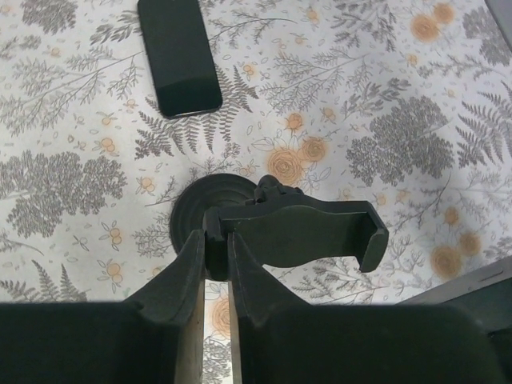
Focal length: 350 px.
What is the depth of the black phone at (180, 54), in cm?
40.2
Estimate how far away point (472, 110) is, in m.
0.441
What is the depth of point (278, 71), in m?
0.409
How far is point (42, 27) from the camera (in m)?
0.375
